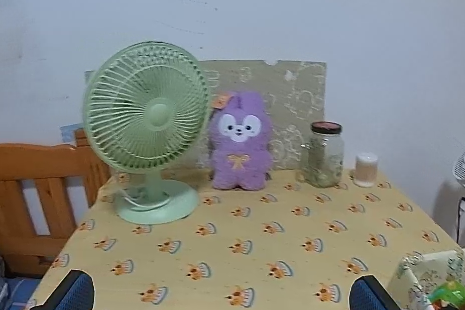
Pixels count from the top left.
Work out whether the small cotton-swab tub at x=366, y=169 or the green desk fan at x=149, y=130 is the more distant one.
The small cotton-swab tub

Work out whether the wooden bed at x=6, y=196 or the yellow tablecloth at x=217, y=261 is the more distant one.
The wooden bed

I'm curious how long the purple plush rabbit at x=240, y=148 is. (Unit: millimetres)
Roughly 226 mm

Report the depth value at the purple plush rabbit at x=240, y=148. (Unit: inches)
Roughly 26.1 in

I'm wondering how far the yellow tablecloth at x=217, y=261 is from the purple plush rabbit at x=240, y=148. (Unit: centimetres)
Roughly 28.4 cm

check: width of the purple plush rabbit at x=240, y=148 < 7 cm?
No

